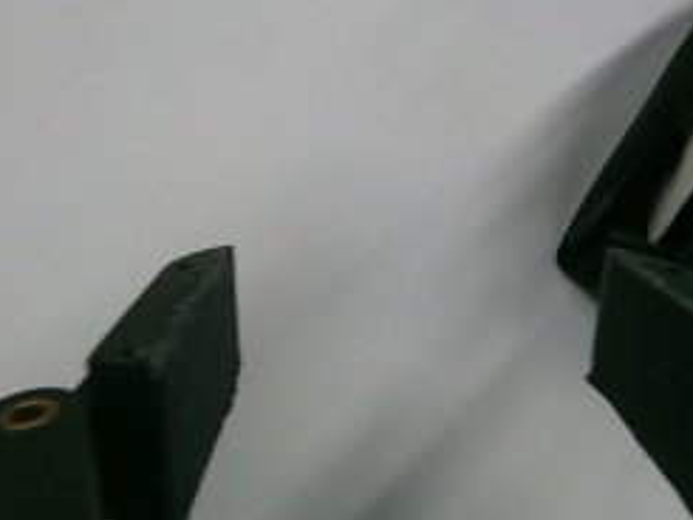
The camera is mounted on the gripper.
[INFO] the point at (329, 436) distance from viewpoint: 0.143 m
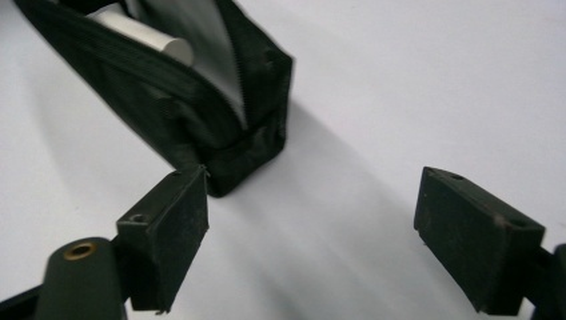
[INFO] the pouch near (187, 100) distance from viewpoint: 0.109 m
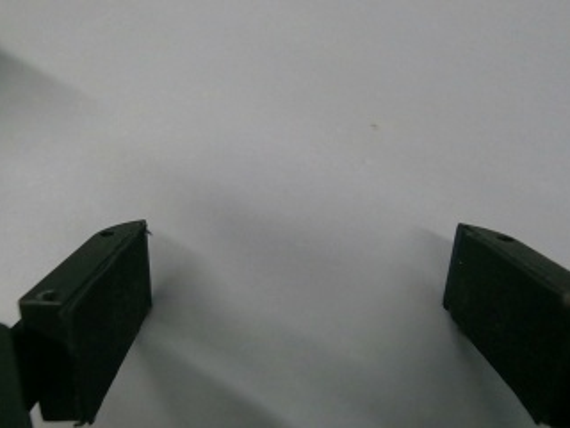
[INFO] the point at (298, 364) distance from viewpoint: 0.096 m
